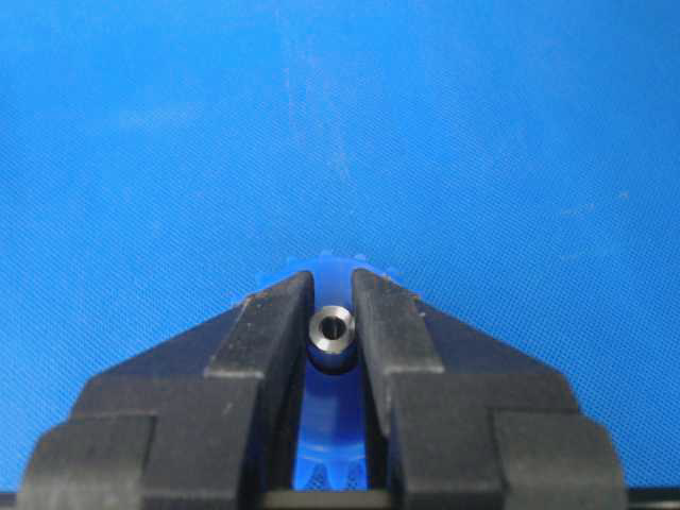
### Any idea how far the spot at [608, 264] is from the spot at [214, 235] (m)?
About 0.129 metres, straight-line.

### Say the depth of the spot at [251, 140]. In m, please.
Somewhere near 0.239 metres.

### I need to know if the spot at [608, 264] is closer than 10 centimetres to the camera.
No

